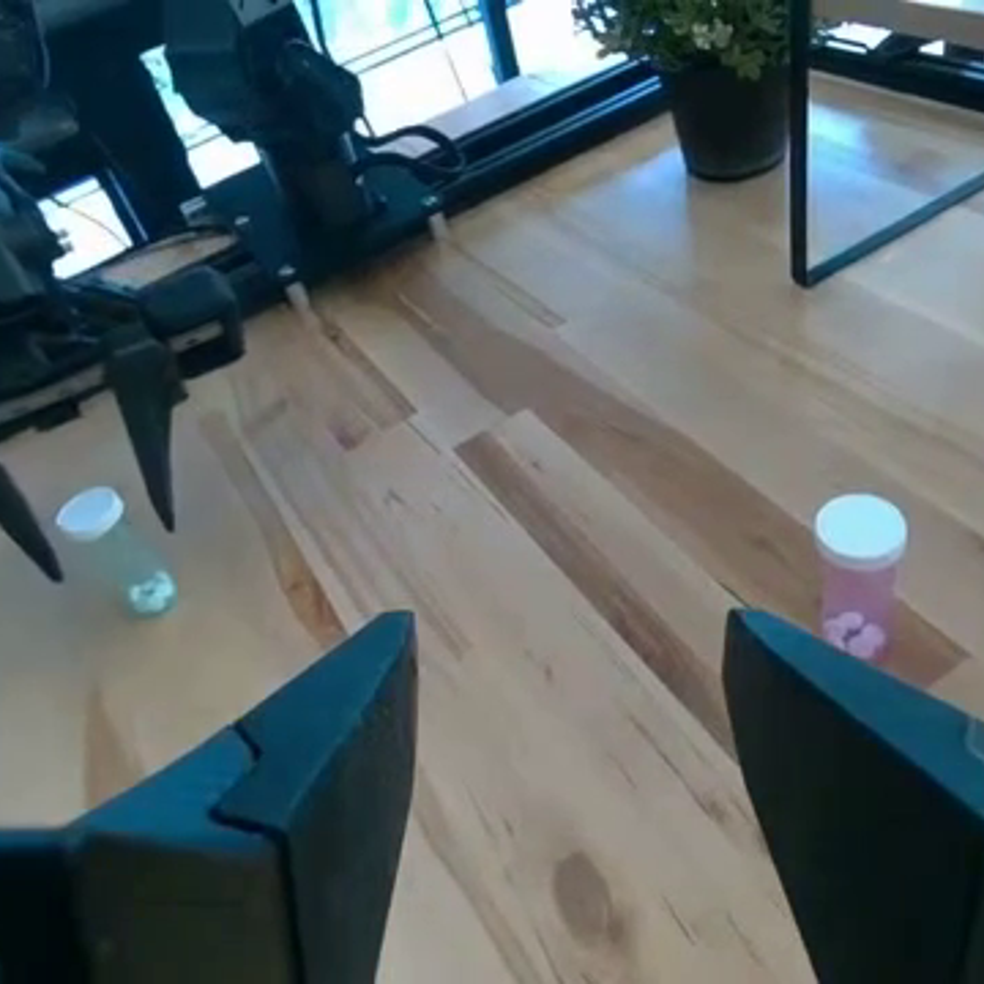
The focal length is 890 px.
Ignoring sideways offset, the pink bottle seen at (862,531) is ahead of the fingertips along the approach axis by 6 inches.
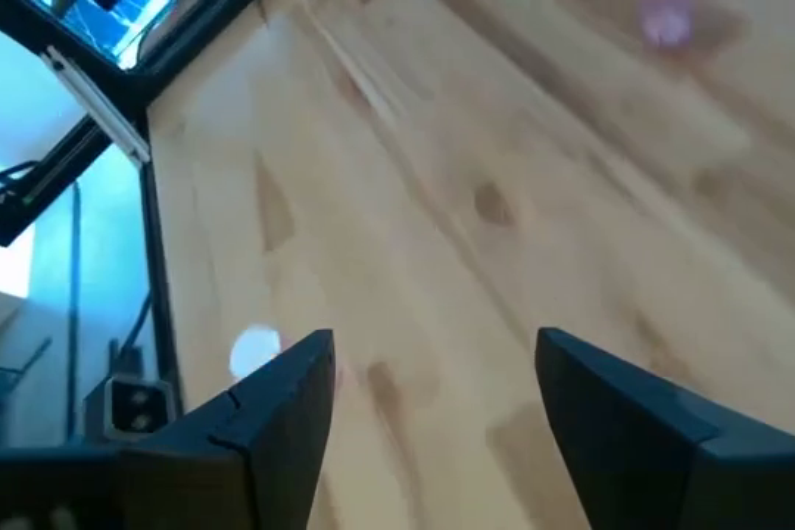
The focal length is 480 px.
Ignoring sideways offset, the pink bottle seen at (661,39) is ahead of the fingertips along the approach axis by 7 inches.
